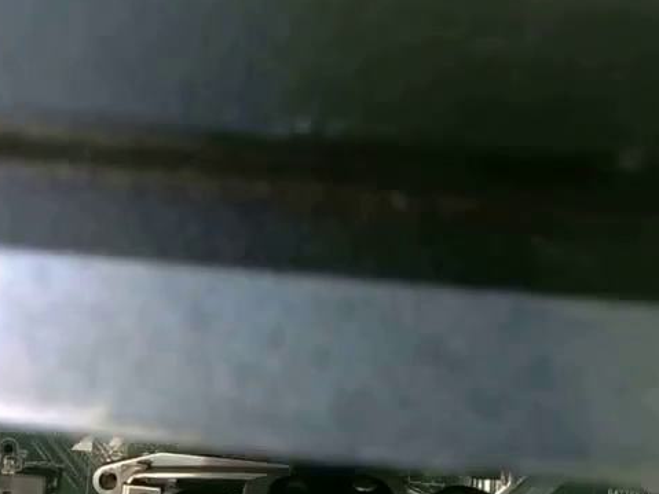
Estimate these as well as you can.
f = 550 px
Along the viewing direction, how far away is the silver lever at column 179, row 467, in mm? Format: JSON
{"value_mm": 163}
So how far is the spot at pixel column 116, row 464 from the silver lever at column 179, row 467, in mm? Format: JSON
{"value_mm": 20}
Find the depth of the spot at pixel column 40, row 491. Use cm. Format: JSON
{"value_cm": 15}
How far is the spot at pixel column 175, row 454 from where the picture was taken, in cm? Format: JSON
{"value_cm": 16}
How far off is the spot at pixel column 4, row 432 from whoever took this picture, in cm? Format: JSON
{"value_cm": 16}
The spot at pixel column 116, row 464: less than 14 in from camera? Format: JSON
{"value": true}
